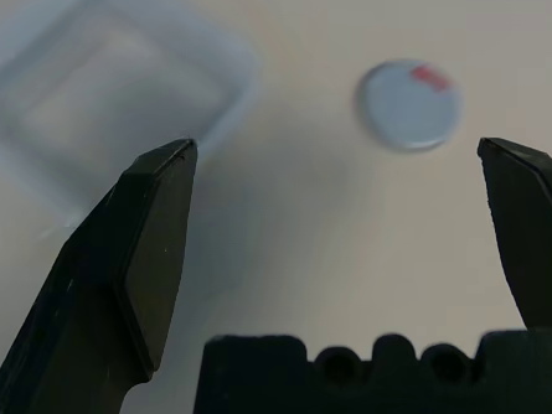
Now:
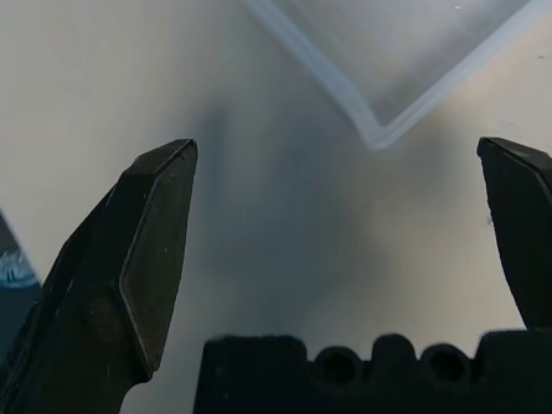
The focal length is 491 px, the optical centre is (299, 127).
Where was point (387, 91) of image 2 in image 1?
hidden
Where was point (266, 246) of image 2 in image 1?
hidden
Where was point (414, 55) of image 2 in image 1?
hidden
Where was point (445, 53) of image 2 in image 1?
hidden
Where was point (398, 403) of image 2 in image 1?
on the gripper
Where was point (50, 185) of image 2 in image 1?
out of view
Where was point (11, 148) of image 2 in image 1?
out of view
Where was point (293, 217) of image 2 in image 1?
hidden
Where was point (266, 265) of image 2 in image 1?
hidden
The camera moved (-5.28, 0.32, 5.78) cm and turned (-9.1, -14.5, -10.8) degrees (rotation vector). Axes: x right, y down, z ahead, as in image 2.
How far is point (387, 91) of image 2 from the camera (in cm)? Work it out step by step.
In image 1: hidden, so can't triangulate
Estimated depth ≈ 18.2 cm
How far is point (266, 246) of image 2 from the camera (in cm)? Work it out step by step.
In image 1: hidden, so can't triangulate
Estimated depth ≈ 17.0 cm
